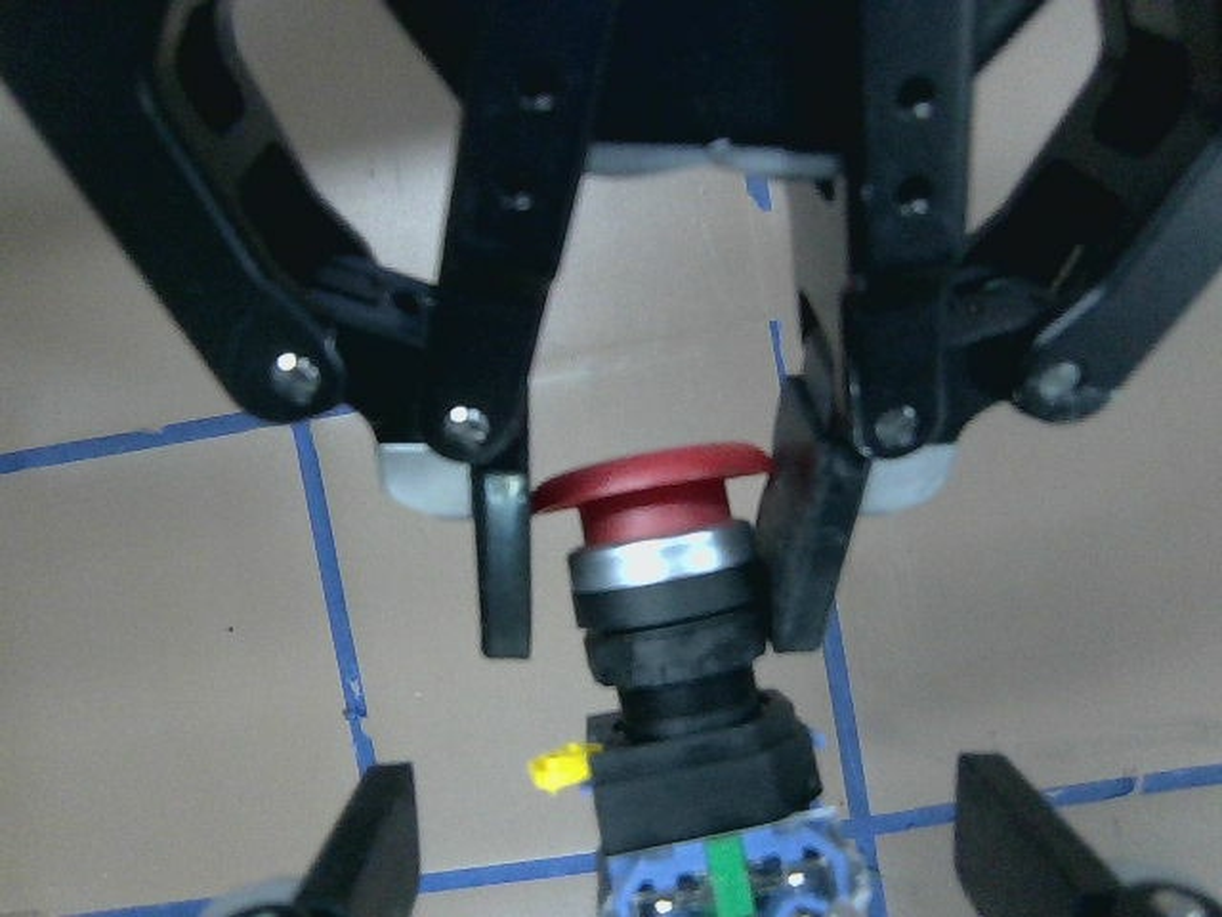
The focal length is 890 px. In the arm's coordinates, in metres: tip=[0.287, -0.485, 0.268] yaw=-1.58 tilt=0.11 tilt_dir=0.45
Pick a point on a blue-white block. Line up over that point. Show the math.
Blue-white block: pixel (736, 883)
Going straight down, the gripper lands at: (680, 778)
Error right in the picture ~ 0.007 m
Error up in the picture ~ -0.002 m
Picture right, in the arm's axes = (cos(yaw), sin(yaw)) = (cos(-1.58), sin(-1.58)) = (-0.009, -1.000)
Picture up, in the arm's axes = (-sin(yaw), cos(yaw)) = (1.000, -0.009)
Move = error right * picture right + error up * picture up = 0.007 * (-0.009, -1.000) + (-0.002) * (1.000, -0.009) = (-0.002, -0.007) m
New position = tip + move = (0.287, -0.485) + (-0.002, -0.007) = (0.285, -0.492) m
Length of the move = sqrt((-0.002)**2 + (-0.007)**2) = 0.007 m
Already lined up (within 0.02 m)? 0.007 < 0.02, so yes
